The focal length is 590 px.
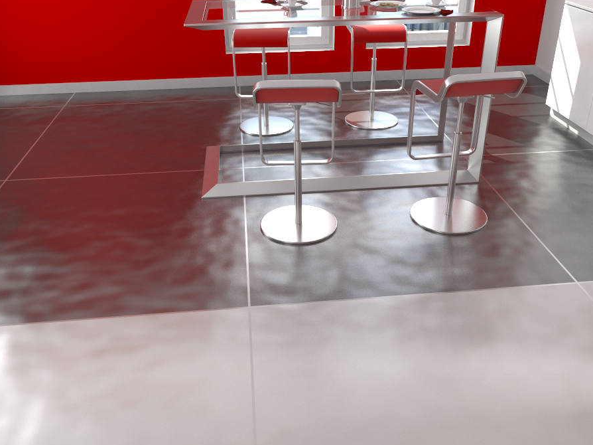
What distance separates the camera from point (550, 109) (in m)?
4.65

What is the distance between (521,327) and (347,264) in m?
0.84

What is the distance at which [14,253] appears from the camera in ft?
9.80

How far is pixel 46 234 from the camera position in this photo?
3.15 meters

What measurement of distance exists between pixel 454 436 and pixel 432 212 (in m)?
1.53

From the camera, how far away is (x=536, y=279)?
2.71 meters

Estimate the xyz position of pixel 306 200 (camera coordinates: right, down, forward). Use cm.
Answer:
(6, -13, 345)

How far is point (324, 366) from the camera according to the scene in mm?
2244

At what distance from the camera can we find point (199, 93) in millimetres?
5304

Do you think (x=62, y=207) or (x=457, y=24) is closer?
(x=62, y=207)

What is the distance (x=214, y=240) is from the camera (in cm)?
306

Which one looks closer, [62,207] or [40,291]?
[40,291]

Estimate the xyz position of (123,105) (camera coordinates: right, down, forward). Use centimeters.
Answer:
(-148, -100, 503)

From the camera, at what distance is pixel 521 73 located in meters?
2.67

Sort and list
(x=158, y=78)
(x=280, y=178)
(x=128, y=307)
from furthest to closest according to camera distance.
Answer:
(x=158, y=78), (x=280, y=178), (x=128, y=307)

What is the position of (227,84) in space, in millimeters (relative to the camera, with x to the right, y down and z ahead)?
(-647, -1293, 5481)

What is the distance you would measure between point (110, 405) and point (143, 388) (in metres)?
0.13

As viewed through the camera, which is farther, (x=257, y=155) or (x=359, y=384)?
(x=257, y=155)

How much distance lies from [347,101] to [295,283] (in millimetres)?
2729

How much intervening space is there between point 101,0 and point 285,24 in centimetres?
270

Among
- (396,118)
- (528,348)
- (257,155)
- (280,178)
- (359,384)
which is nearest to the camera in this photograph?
(359,384)

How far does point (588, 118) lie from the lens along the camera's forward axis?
4058 mm

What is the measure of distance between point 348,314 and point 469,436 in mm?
733
